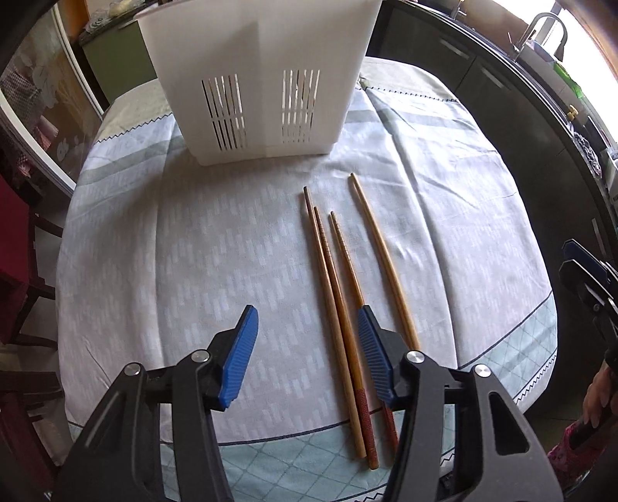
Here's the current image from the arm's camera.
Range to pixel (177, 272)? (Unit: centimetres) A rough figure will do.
The distance between the lens and pixel (177, 272) is 17 cm.

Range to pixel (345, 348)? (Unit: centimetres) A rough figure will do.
The distance between the lens and pixel (345, 348) is 16 cm.

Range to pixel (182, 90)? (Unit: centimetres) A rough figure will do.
The distance between the lens and pixel (182, 90) is 11 cm.

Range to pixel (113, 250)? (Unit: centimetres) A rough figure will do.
The distance between the lens and pixel (113, 250) is 17 cm.

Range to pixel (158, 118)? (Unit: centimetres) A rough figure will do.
The distance between the lens and pixel (158, 118) is 22 cm.

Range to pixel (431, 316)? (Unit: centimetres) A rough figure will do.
The distance between the lens and pixel (431, 316) is 17 cm.

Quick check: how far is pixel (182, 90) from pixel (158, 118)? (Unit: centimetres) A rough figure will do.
Between pixel (182, 90) and pixel (158, 118), the distance is 16 cm.

